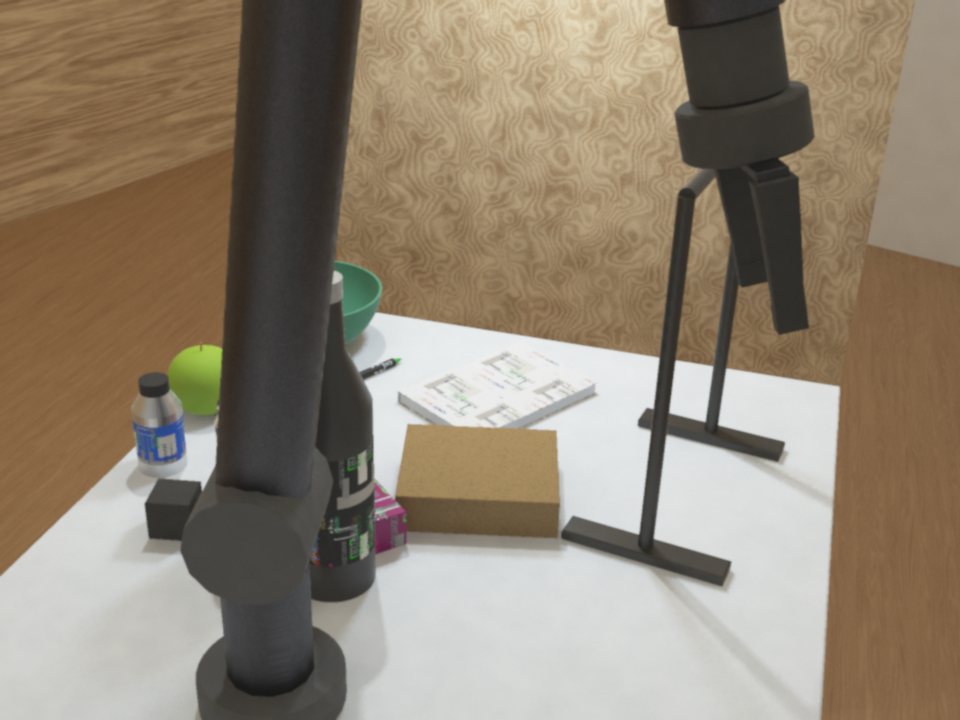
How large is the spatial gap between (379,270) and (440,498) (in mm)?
704

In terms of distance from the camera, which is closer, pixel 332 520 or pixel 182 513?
pixel 332 520

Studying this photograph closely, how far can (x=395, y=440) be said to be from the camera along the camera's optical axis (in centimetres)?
130.2

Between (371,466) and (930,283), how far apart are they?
2.908 m

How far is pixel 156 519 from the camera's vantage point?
44.19 inches

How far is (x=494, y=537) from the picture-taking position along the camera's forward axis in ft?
3.782

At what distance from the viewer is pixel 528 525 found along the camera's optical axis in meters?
1.147

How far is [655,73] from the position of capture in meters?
1.529

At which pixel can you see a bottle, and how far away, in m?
(158,427), 1.198 m

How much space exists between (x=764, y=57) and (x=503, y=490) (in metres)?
0.576

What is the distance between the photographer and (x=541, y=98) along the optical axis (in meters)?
1.587

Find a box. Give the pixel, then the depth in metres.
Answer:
[480, 481], 1.163 metres

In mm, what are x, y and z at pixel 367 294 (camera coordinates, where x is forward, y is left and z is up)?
(1522, 144, 84)

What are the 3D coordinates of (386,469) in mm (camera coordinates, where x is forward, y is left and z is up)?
(1251, 98, -115)

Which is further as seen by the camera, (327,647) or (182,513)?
(182,513)

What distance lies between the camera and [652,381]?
143.5cm

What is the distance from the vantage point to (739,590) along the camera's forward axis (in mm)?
1093

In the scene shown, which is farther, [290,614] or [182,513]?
[182,513]

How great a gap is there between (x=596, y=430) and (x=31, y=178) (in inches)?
115.85
